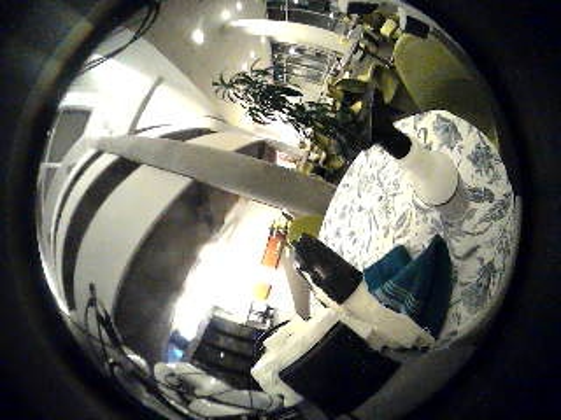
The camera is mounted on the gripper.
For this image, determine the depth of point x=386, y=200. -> ~14.5 in
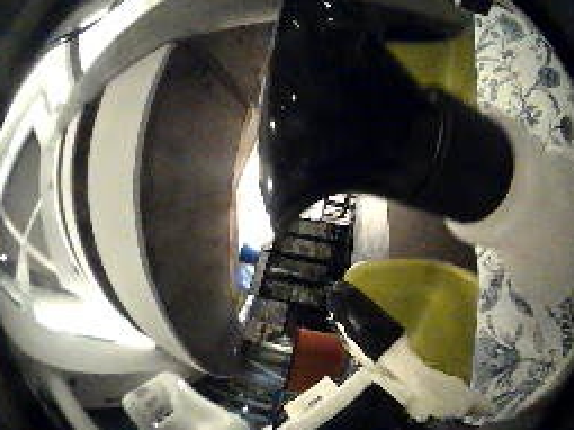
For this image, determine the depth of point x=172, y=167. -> ~53.3 in
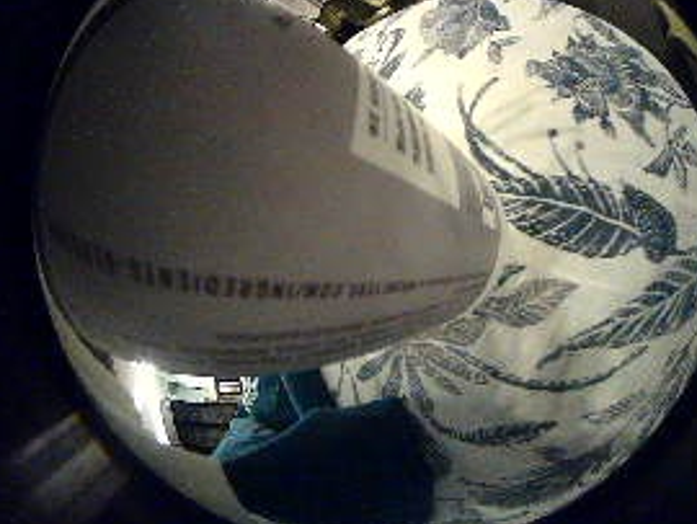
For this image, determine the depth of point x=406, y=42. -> ~4.1 in
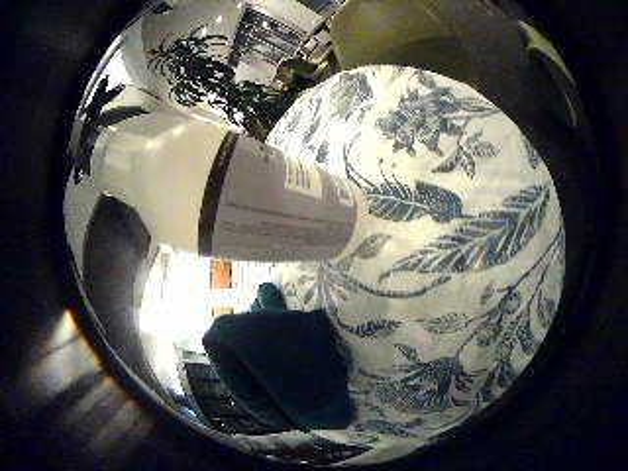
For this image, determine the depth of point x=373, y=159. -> ~5.4 in
